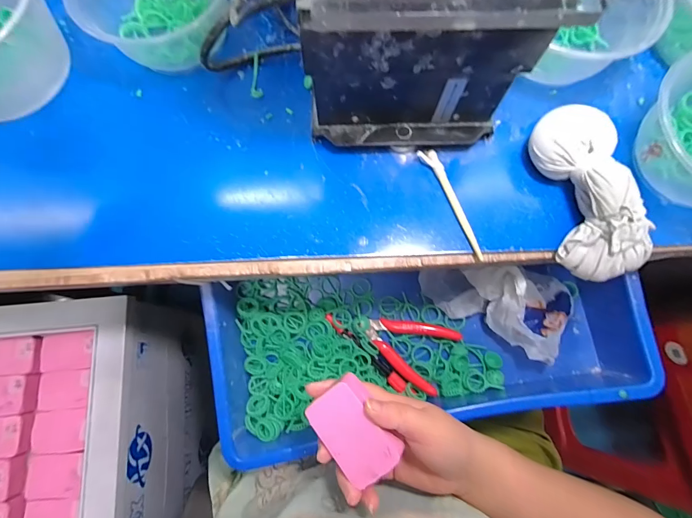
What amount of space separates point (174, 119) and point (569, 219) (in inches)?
14.16

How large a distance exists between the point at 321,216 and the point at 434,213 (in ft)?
0.318

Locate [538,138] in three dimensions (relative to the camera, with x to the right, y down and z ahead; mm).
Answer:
(158, -99, 290)

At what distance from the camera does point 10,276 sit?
28.8 centimetres

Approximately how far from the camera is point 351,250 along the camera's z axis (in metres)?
0.295

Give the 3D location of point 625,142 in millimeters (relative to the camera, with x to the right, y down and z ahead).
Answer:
(253, -106, 318)

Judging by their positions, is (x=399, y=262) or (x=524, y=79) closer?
(x=399, y=262)

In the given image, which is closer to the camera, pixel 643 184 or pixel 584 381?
pixel 643 184

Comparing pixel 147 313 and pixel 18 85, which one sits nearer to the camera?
pixel 18 85

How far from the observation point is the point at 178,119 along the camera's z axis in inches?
12.89

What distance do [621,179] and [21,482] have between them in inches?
26.74

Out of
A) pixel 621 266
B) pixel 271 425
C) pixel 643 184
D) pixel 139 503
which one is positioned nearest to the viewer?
pixel 621 266

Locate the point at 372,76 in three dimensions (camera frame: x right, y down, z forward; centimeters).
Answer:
(1.9, -12.9, 24.9)

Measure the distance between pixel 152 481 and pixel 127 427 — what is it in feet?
0.338

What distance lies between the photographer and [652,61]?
13.23 inches

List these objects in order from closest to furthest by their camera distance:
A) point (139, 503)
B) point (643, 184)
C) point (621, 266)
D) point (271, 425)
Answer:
point (621, 266) → point (643, 184) → point (271, 425) → point (139, 503)

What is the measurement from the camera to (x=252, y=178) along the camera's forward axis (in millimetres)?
312

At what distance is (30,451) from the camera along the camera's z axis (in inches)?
16.46

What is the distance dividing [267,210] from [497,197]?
199 mm

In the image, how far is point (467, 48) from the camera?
225mm

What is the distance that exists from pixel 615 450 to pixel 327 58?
109.3 cm

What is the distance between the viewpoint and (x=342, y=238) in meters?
0.297

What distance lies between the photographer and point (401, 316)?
0.418 metres
